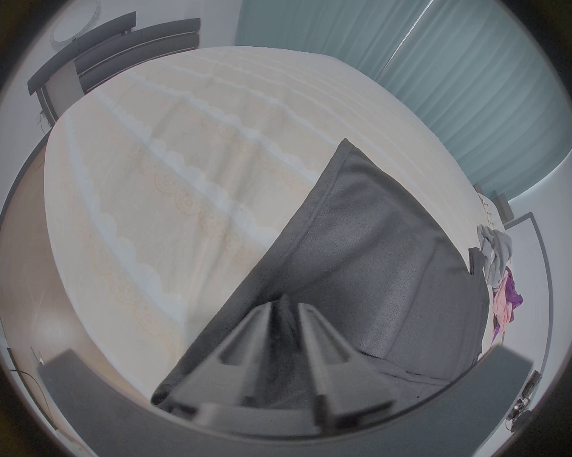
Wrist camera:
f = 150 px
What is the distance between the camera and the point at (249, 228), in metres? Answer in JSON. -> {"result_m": 0.109}
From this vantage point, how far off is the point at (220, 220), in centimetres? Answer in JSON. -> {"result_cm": 10.4}
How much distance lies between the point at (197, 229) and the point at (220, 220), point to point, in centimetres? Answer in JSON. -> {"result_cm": 1.7}
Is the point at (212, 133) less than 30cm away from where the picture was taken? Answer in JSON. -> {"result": true}
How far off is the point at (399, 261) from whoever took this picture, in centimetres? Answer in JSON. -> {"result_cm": 13.3}
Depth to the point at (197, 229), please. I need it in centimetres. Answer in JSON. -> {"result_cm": 9.8}
